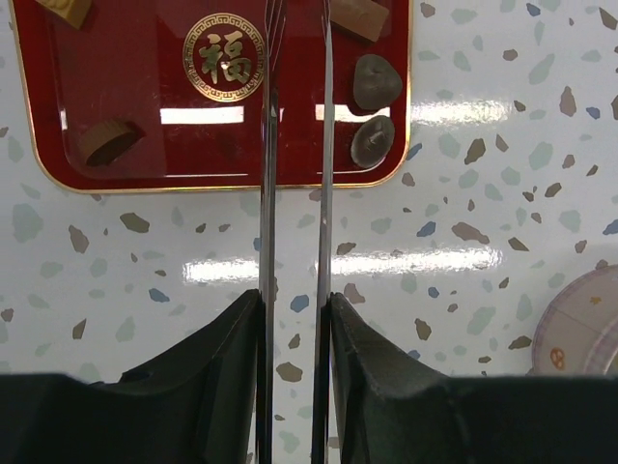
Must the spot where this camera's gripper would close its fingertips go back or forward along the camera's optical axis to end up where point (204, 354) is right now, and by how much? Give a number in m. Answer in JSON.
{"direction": "back", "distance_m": 0.064}

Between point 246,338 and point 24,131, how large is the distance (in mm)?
249

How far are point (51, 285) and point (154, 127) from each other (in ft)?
0.456

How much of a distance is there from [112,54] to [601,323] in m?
0.369

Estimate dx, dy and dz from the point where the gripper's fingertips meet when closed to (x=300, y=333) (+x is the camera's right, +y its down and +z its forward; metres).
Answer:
(-0.003, 0.051, 0.140)

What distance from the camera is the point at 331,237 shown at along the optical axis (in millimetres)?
272

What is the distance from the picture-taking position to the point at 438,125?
264 millimetres

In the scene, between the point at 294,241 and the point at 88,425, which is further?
the point at 294,241

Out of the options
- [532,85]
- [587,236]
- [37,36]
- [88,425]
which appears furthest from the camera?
[587,236]

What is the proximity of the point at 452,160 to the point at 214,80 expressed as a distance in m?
0.174

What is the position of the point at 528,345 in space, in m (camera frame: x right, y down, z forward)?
(0.172, 0.089, 0.300)

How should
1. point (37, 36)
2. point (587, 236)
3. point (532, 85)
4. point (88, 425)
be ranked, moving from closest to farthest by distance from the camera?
point (88, 425) → point (37, 36) → point (532, 85) → point (587, 236)

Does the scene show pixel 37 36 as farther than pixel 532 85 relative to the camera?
No

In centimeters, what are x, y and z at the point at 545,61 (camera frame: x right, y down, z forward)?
(16.0, -12.1, 26.0)

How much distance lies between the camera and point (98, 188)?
24.2 cm

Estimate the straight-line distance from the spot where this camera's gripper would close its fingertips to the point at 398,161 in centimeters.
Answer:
13.8

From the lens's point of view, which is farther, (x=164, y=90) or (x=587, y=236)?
(x=587, y=236)

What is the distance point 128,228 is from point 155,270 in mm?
35

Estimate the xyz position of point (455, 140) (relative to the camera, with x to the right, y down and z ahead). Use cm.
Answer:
(10.0, -6.7, 26.7)

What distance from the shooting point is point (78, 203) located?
0.857 feet

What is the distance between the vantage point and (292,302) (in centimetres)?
28.3

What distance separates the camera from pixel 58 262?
0.880 ft

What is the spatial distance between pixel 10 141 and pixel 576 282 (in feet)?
1.387

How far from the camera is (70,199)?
26.1 cm

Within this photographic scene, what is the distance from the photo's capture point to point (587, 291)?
275mm

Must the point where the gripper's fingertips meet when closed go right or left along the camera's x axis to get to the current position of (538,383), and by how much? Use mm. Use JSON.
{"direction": "right", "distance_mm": 28}

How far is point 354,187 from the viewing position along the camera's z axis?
25.3 centimetres
